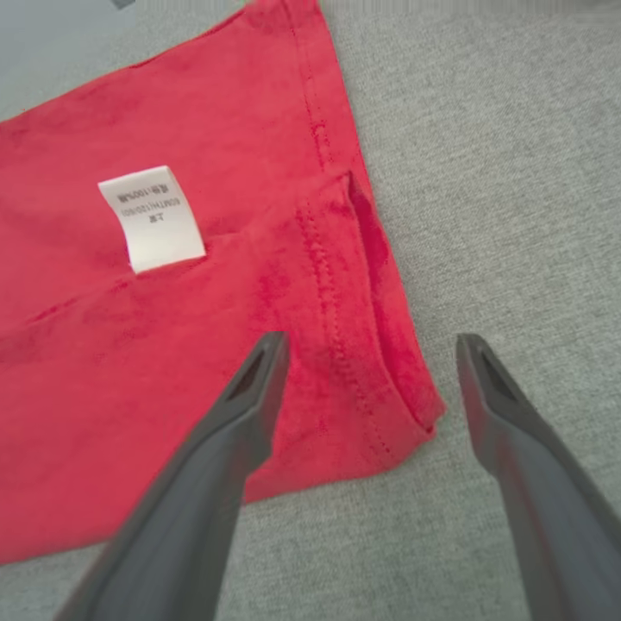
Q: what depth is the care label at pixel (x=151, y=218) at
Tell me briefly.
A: Around 15cm.
